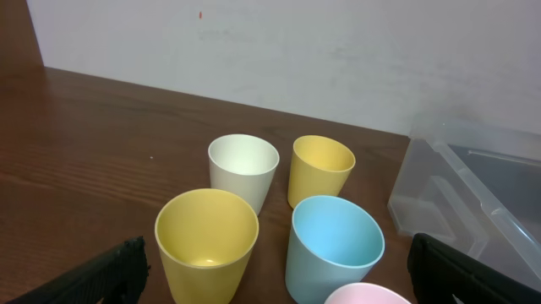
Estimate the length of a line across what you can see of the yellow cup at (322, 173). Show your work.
True span ≈ 6.4 cm
Edge pixels: (291, 169), (347, 177)
Apparent span = sqrt((347 - 291)^2 + (177 - 169)^2) = 57 px
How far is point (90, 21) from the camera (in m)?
0.542
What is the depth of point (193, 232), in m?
0.249
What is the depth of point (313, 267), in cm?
21.2
